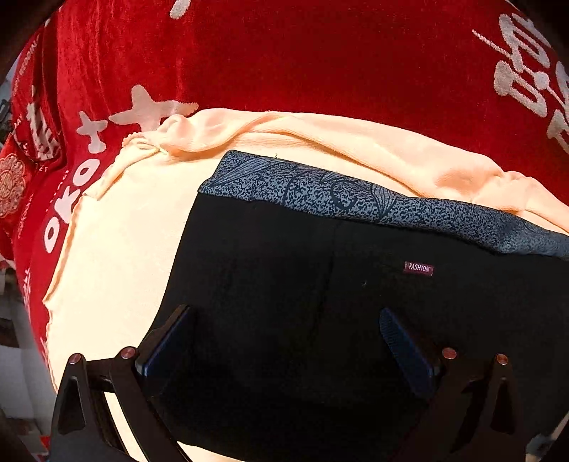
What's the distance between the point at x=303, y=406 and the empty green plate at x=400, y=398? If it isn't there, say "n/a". n/a
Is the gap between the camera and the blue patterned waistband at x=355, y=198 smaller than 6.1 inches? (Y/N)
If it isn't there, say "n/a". Y
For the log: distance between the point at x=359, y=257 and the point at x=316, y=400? Looks like 3.2 inches.
